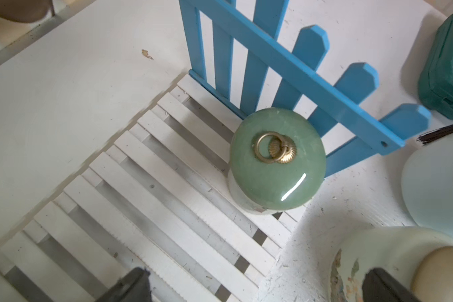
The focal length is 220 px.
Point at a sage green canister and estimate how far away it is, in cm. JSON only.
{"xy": [278, 158], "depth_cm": 16.3}
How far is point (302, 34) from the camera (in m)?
0.142
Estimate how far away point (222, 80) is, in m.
0.250
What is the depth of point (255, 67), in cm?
19.6
